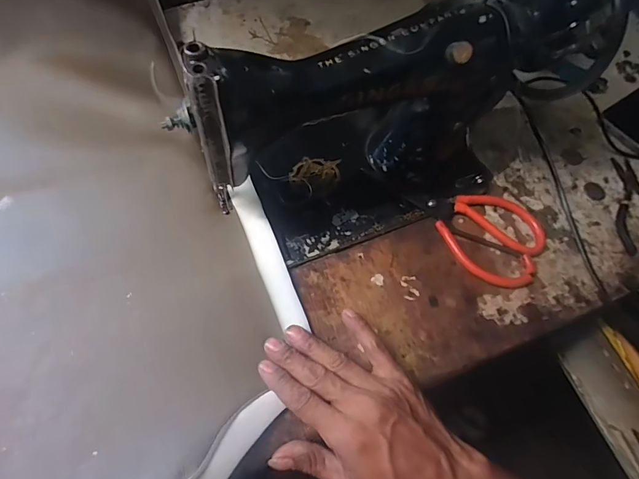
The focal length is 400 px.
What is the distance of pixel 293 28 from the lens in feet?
1.769

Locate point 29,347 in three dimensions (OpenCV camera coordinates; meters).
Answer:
(-0.256, 0.095, 0.336)

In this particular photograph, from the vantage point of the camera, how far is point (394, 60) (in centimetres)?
29.5

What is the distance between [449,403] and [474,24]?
1.030m

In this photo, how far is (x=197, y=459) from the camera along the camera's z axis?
303 millimetres

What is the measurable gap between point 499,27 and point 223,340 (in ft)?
1.129

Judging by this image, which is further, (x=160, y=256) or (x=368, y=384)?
(x=160, y=256)

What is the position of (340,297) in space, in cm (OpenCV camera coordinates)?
(1.9, 5.7, 39.7)

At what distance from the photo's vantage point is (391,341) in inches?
14.94

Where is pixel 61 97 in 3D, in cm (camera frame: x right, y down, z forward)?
(-30.3, -16.7, 43.6)

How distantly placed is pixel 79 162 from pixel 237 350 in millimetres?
275

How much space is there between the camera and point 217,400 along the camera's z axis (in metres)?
0.330

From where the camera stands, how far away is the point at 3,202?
1.271 ft

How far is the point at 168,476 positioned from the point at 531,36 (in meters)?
0.446

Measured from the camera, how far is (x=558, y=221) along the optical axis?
1.491 ft

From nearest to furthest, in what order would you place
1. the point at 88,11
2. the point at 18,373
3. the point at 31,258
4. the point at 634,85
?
1. the point at 18,373
2. the point at 31,258
3. the point at 88,11
4. the point at 634,85

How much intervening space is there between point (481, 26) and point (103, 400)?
42.8 cm

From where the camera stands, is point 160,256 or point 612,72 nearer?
point 160,256

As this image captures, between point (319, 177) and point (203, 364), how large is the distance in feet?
0.759

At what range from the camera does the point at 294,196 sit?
0.435 m

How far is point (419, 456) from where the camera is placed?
11.99 inches

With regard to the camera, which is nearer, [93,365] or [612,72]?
[93,365]

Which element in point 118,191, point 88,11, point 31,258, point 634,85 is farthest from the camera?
point 634,85
